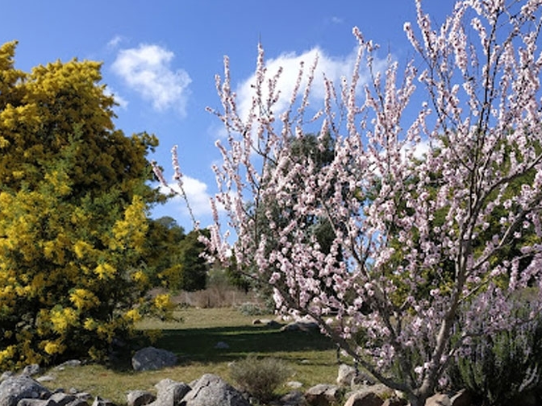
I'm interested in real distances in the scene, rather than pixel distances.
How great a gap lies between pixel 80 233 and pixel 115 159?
5.47 m

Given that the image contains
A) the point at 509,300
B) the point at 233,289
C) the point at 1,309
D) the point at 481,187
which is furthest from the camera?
the point at 233,289

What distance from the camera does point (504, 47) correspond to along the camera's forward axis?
18.0ft

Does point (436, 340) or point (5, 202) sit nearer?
point (436, 340)

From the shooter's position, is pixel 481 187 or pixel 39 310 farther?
pixel 39 310

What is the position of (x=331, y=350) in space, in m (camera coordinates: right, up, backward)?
(1.71, -4.15, -17.05)

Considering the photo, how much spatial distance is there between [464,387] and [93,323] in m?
9.66

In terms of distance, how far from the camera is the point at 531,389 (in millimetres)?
8646

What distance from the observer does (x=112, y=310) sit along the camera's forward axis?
16.4 meters

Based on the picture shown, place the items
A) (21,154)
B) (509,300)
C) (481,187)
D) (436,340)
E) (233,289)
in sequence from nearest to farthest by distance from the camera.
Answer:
(481,187) < (436,340) < (509,300) < (21,154) < (233,289)

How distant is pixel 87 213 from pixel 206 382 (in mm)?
8067

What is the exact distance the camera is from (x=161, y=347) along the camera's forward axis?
59.7 ft

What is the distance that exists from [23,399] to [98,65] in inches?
559

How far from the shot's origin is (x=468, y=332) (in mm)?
6887

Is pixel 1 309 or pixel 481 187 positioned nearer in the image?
pixel 481 187

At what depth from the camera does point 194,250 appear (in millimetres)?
43692

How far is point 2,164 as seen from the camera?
18.6 m

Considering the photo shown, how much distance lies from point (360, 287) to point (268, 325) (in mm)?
18708

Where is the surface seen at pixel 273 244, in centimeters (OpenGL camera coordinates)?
(4, -61, -885)

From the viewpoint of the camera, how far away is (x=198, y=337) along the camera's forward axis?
20.6m

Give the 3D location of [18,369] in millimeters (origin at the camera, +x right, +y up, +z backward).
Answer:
(-6617, -4373, -15521)

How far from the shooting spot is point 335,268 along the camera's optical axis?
6.63m

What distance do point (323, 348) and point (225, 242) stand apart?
1182 cm
